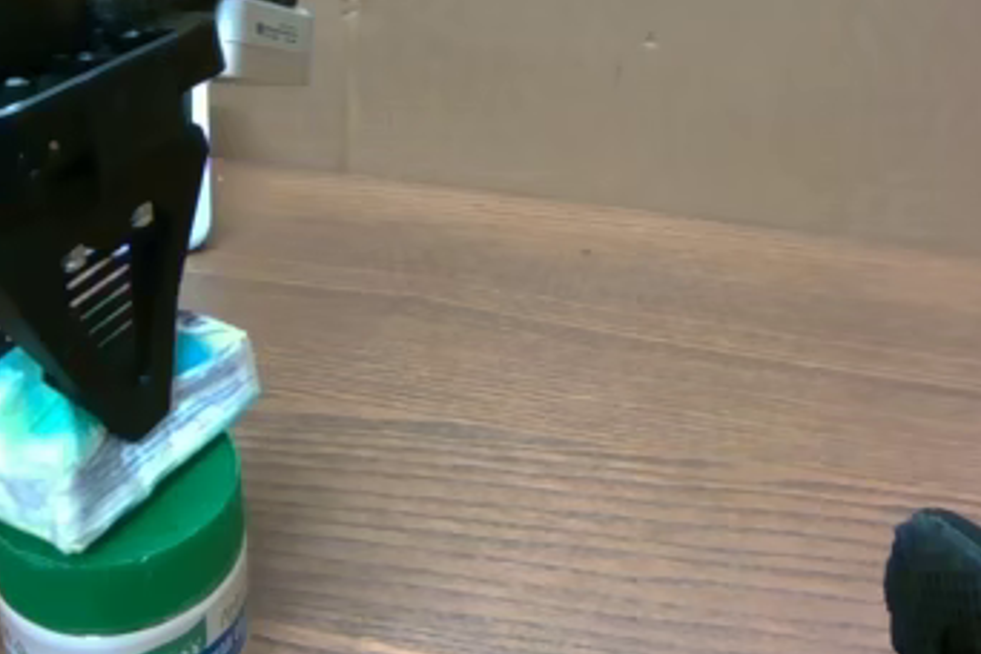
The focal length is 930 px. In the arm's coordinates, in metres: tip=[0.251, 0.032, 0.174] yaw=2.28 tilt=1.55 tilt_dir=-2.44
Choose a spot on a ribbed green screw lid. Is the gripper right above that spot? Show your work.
Ribbed green screw lid: at (144, 575)
Going straight down, the gripper lands: below the image
Gap right in the image ≈ -0.066 m
Gap up in the image ≈ 0.094 m
Image right, in the arm's axes = (cos(yaw), sin(yaw)) = (cos(2.28), sin(2.28)) = (-0.651, 0.759)
Image up, in the arm's axes = (-sin(yaw), cos(yaw)) = (-0.759, -0.651)
Move = gap right × image right + gap up × image up = -0.066 × (-0.651, 0.759) + 0.094 × (-0.759, -0.651) = (-0.028, -0.111) m
Target = tip + move = (0.251, 0.032) + (-0.028, -0.111) = (0.223, -0.079) m
Distance to move = √((-0.028)² + (-0.111)²) = 0.114 m
Lined up (within 0.02 m)? 0.114 ≥ 0.02, so no
